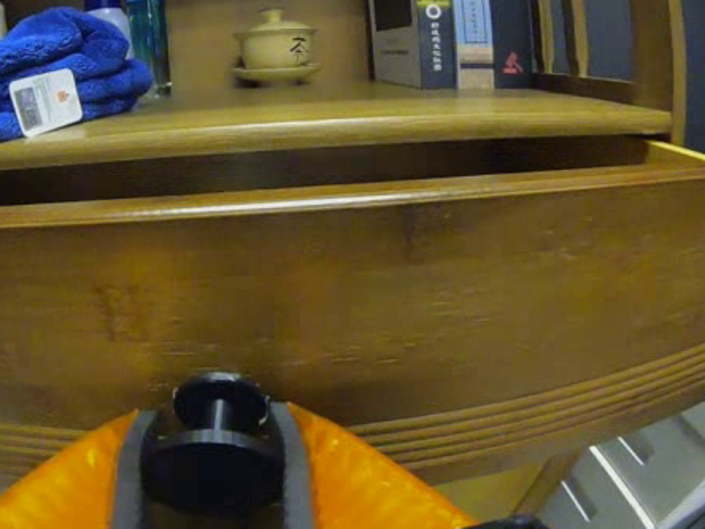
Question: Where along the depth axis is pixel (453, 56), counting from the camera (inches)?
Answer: About 15.9 in

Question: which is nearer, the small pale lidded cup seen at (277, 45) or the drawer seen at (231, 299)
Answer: The drawer

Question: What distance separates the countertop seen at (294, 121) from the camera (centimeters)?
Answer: About 23.6 cm

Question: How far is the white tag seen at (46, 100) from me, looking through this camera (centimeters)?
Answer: About 24.2 cm

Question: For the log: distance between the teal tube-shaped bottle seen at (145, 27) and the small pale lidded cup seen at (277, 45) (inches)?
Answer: About 5.3 in

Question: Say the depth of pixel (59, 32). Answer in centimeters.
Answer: About 24.9 cm

